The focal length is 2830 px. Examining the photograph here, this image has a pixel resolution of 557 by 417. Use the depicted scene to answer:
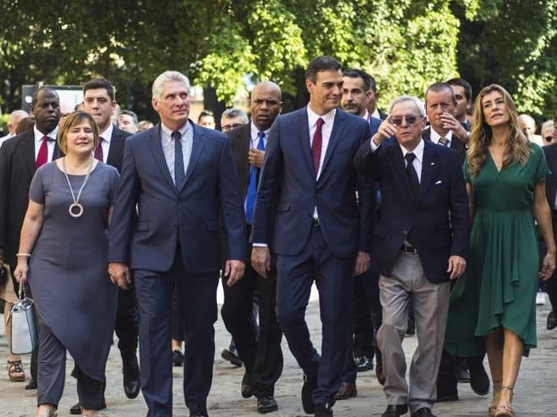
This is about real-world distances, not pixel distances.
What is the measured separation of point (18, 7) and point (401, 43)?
8.57 meters

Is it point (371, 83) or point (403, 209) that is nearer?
point (403, 209)

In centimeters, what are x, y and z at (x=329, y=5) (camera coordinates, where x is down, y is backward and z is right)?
(-415, -5764, 104)

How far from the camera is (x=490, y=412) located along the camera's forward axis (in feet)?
56.1

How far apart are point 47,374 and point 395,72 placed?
45.7 meters

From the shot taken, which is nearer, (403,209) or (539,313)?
(403,209)

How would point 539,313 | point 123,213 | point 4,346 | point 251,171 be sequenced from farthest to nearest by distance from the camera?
point 539,313 > point 4,346 > point 251,171 > point 123,213

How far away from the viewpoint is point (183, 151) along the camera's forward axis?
16.7 m

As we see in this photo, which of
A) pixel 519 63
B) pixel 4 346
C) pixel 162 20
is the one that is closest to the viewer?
pixel 4 346

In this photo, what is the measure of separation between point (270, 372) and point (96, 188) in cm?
172

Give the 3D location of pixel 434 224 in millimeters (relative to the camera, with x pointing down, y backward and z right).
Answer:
(95, -16690, 919)

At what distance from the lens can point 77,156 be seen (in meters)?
17.2

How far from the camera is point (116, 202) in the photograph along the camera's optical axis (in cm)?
1655

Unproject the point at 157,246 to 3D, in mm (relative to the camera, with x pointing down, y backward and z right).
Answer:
(222, -16423, -702)

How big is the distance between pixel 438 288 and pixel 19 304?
2576 millimetres

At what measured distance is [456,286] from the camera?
17576mm

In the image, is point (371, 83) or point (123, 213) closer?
point (123, 213)

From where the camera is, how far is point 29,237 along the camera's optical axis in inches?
674

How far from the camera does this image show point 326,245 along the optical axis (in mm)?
16606

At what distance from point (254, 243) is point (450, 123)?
1.83m

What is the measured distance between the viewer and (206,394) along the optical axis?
55.0ft

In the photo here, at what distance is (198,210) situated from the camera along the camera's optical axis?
16.6 metres

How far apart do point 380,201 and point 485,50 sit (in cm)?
5718
